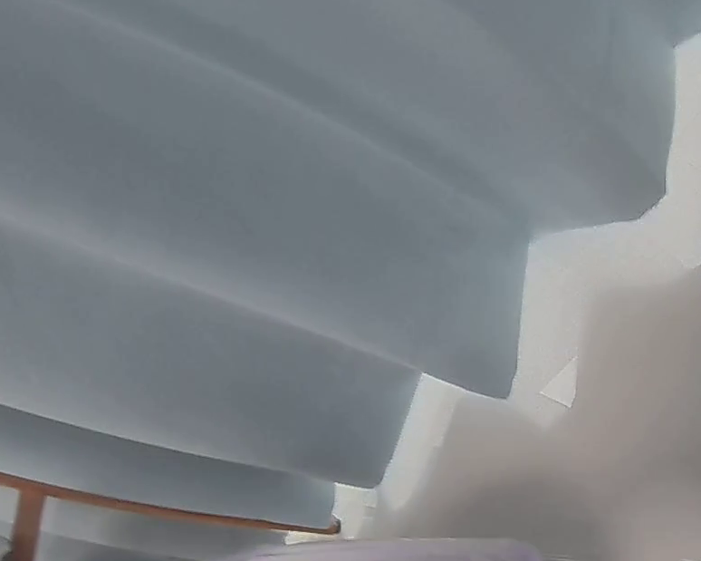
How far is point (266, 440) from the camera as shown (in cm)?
44.0

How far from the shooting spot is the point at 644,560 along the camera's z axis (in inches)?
8.28

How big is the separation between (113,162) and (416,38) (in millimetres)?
175

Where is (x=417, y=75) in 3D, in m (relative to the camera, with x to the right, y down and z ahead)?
(0.032, -0.110, 0.244)

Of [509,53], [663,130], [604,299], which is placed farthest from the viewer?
[604,299]

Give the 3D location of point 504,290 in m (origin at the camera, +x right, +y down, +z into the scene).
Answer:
(0.122, 0.006, 0.360)

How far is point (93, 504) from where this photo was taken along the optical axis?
485 mm

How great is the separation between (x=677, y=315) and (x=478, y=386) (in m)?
0.16

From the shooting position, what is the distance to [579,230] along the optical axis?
0.34 meters

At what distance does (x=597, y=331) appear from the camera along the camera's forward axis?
0.32 meters

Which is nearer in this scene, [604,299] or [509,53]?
[509,53]

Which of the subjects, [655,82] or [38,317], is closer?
[655,82]

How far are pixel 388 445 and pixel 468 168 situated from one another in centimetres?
30.7

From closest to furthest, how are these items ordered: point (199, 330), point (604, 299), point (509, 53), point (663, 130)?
1. point (509, 53)
2. point (663, 130)
3. point (604, 299)
4. point (199, 330)

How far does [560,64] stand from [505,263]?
0.570 ft

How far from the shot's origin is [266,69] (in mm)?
289

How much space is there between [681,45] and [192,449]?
54.7 centimetres

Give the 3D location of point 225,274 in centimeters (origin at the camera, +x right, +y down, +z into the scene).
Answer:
(-7.2, -0.4, 27.4)

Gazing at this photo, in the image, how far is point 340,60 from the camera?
0.838 ft

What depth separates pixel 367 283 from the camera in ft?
1.02

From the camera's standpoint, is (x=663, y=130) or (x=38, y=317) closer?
(x=663, y=130)

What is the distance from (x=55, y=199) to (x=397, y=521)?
429 mm

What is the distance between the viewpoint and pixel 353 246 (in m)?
0.31
